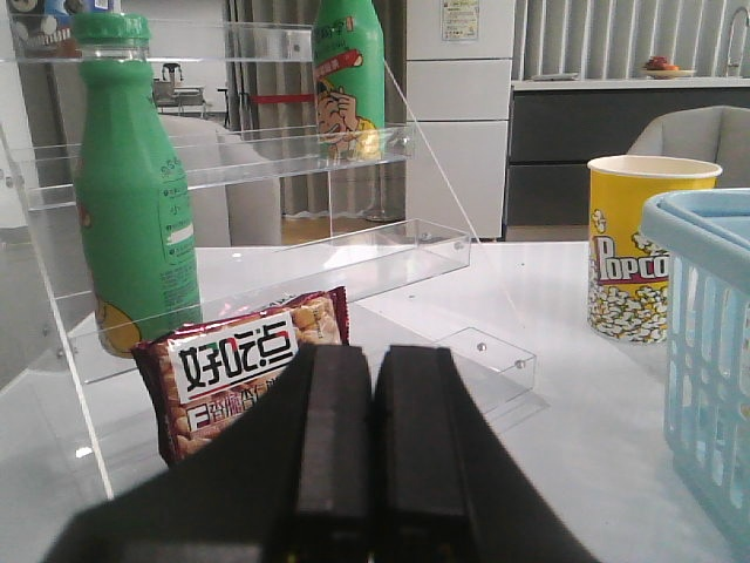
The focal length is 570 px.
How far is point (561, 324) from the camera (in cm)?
61.8
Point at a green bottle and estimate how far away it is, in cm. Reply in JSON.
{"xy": [131, 184], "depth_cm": 34.5}
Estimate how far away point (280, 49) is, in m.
0.56
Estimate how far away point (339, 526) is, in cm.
7.0
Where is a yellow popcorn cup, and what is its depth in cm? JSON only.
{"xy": [628, 269], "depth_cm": 55.2}
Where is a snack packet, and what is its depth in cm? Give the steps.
Pixel: (206, 372)
Opposite edges: (153, 404), (347, 327)
Size in pixels = sqrt((347 - 153)^2 + (404 - 327)^2) = 209 px
Actual size ≈ 14.1 cm
Depth = focal length * actual size / size in pixels = 570 * 14.1 / 209 = 38.5 cm
